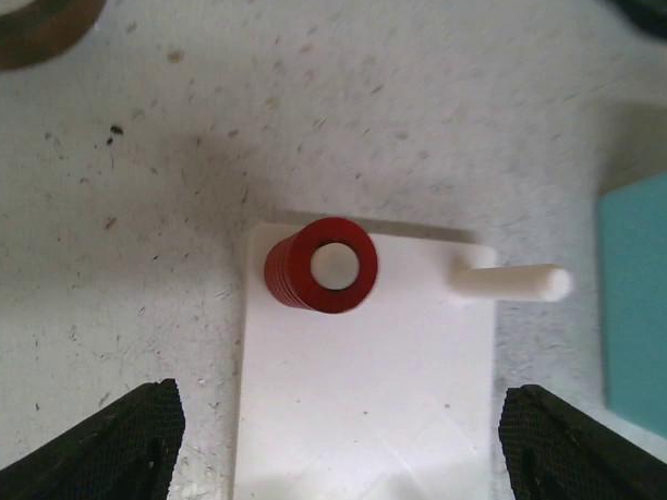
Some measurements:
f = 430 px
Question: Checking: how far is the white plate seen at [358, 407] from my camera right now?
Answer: around 18.1 centimeters

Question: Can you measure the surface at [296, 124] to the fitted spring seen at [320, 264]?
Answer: around 9.8 centimeters

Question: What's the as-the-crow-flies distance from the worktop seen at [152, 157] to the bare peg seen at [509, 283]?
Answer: around 15.4 centimeters

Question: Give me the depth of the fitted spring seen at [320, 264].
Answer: around 12.5 centimeters

